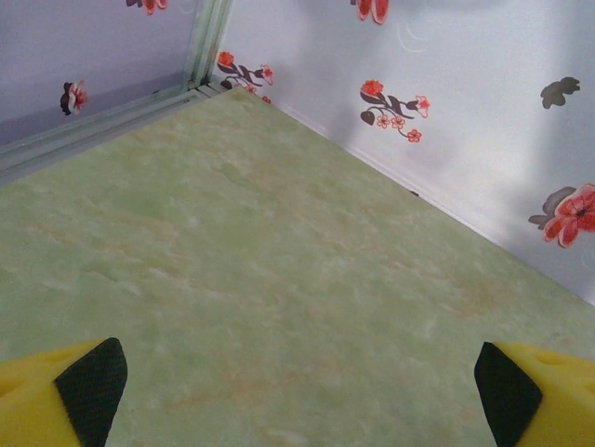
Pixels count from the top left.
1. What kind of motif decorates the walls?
Flowers with leaves and stems.
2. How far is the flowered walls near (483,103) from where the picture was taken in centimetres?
49.0
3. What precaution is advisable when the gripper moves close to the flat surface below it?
Approach slowly and avoid scraping it.
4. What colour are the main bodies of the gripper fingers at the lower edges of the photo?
The main bodies of the gripper fingers are yellow.
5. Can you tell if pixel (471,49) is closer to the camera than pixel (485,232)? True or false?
True
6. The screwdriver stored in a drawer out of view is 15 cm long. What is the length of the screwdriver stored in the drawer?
The screwdriver is 15 cm long.
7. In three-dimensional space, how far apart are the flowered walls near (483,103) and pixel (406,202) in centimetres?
16.9
